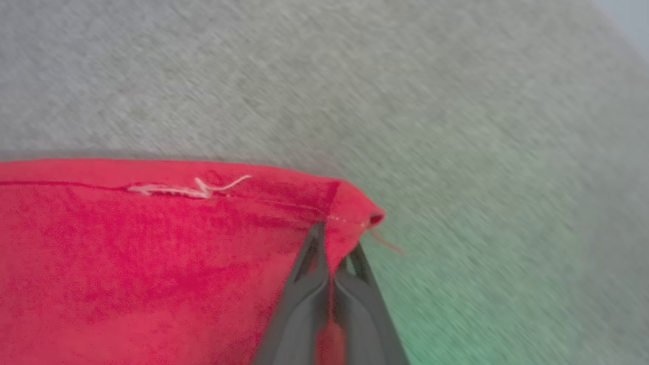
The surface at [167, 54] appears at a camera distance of eleven centimetres.
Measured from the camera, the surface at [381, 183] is twelve centimetres away.
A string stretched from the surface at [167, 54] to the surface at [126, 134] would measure three centimetres.
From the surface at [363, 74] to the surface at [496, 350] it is twelve centimetres.
